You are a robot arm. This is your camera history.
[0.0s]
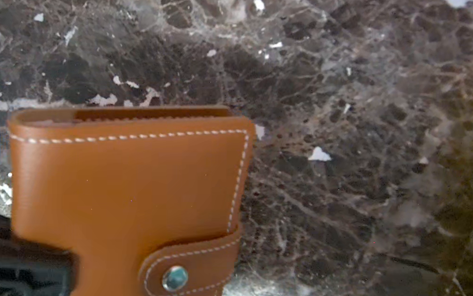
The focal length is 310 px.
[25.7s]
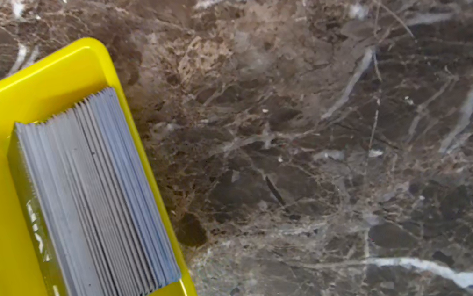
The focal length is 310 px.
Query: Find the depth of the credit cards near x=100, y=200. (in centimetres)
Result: 12.8 centimetres
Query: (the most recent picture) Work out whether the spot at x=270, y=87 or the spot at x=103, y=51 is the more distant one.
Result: the spot at x=270, y=87
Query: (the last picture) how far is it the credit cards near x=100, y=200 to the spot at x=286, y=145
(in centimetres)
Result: 10.3 centimetres
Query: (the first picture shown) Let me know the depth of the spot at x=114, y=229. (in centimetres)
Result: 9.3 centimetres
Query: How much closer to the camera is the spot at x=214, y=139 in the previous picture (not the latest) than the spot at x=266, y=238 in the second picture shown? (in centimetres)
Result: 7.7 centimetres
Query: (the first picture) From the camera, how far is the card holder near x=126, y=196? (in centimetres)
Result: 9.2 centimetres
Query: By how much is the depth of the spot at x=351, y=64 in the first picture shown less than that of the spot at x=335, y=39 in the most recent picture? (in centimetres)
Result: 3.5 centimetres
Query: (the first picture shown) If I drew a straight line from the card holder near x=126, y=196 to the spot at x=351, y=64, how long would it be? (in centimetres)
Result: 11.4 centimetres
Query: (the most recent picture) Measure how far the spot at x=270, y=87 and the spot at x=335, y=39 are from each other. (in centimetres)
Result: 4.1 centimetres
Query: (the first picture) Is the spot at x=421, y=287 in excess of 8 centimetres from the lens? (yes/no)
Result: yes
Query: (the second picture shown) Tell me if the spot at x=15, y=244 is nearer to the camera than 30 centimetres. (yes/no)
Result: yes
